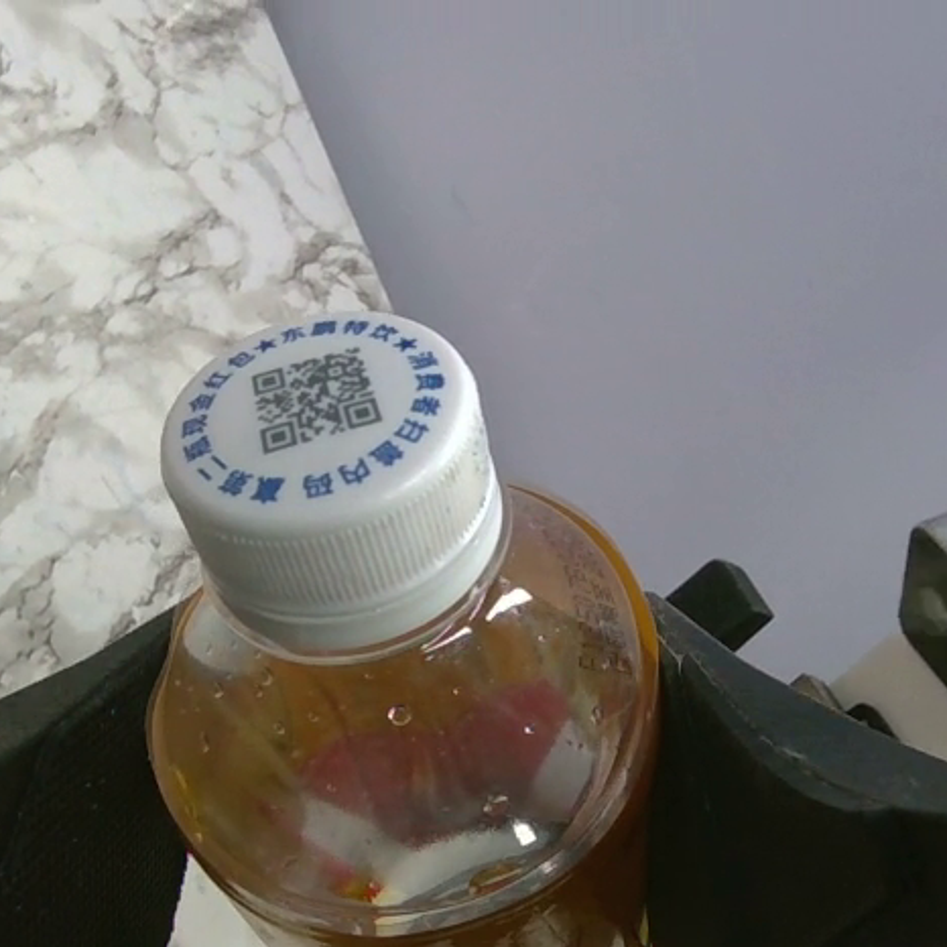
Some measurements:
**If you rotated this photo by 180 degrees, would the white cap near (324, 442) be the higher of the two, compared with the yellow-orange bottle near (401, 716)?**
No.

**The white cap near (324, 442) should sit in the middle of the final image. Trimming is not allowed, only adding canvas: which side, left or right?**
Left.

**If you slide a sheet of paper down over the printed photo from its top edge, which of the yellow-orange bottle near (401, 716) or the white cap near (324, 442) gets hidden first?**
The white cap.

